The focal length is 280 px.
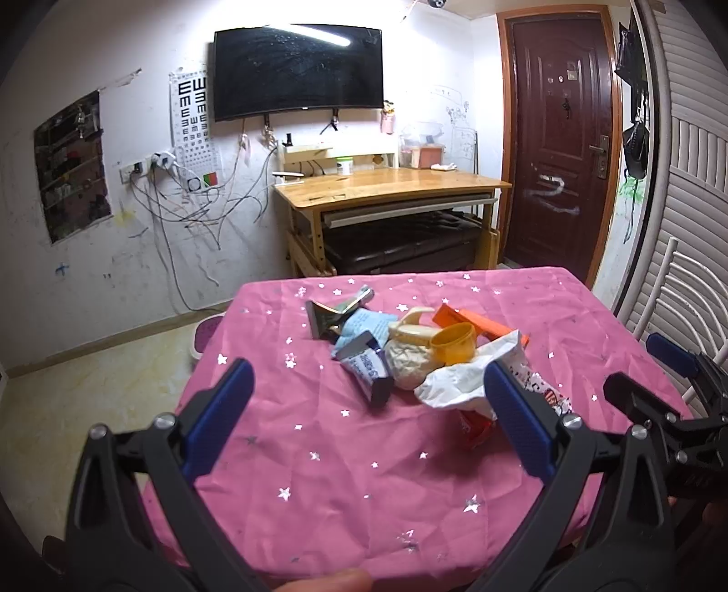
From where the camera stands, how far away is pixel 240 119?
1183mm

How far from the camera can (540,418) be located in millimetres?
67

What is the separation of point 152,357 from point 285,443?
1639mm

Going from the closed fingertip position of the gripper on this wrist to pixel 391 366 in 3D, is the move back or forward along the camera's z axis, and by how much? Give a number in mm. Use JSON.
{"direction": "forward", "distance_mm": 120}

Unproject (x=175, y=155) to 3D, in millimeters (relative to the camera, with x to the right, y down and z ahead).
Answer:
(-1015, -697, 1102)

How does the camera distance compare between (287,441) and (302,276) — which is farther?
(302,276)

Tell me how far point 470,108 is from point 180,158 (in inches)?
80.16

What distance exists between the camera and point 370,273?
1203 mm

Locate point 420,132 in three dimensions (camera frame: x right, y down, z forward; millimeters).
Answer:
(348, -1039, 1652)

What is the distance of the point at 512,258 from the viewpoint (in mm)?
2064

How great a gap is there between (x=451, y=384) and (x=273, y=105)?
1528 mm

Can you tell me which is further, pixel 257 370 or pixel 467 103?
pixel 467 103

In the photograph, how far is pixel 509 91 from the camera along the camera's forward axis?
1.446 metres

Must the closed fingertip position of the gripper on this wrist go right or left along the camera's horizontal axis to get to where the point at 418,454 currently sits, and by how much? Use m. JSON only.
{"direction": "right", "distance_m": 0.040}

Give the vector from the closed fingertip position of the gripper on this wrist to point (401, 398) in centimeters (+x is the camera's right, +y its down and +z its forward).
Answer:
(3.0, 6.6, 11.0)

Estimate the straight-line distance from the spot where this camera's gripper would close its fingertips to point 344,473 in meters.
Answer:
0.116

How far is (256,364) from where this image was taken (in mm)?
280

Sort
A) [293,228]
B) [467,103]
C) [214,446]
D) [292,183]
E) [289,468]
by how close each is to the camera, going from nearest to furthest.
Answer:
[214,446]
[289,468]
[292,183]
[293,228]
[467,103]

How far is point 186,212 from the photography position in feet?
4.160

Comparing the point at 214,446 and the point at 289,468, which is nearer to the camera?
the point at 214,446

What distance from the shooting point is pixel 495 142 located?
178.2 cm

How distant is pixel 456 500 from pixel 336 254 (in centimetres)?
109.9

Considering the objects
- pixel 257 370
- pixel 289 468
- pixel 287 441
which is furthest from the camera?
pixel 257 370

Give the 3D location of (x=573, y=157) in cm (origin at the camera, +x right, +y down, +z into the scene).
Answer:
(132.0, -83.8, 129.8)

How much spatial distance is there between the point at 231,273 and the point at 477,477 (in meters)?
1.673

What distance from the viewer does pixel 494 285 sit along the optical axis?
403mm

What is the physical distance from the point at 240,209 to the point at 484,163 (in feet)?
5.982
